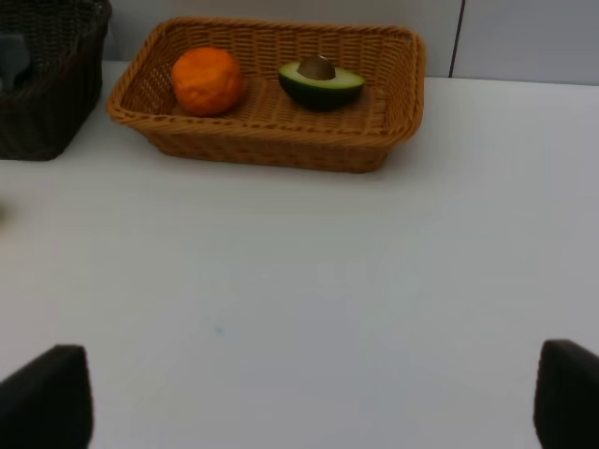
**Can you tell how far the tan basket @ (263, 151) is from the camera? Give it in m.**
0.536 m

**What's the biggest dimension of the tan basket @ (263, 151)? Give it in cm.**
29.5 cm

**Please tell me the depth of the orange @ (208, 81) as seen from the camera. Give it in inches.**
22.2 in

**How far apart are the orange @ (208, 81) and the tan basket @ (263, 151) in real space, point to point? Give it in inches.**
3.8 in

